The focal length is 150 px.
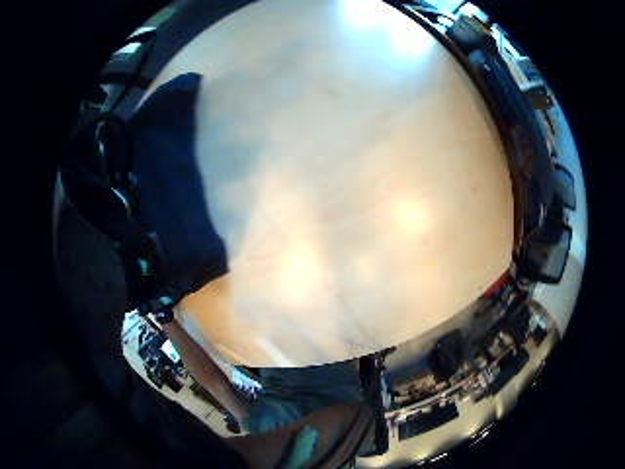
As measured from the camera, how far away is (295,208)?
274 millimetres

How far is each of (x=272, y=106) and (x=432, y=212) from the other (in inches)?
16.34

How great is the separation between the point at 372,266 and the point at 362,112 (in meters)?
0.31

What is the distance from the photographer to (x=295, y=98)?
0.28 m

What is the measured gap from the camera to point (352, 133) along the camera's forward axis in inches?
10.41

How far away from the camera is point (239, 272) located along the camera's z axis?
1.006ft

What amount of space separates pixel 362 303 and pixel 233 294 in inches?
11.76

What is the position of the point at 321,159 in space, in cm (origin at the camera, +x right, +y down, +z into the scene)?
(1.1, -10.0, 26.8)

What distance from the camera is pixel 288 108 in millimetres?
285

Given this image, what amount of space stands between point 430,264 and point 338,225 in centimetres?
22.6

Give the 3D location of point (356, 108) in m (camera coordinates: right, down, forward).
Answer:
(0.084, -0.216, 0.263)

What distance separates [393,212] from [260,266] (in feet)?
0.96

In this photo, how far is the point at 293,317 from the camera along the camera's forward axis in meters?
0.31

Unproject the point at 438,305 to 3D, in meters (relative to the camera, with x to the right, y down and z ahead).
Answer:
(0.297, 0.223, 0.258)

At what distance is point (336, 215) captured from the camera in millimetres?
270

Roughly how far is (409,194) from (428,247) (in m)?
0.12

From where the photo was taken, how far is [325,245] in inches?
10.78

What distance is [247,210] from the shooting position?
30.6cm
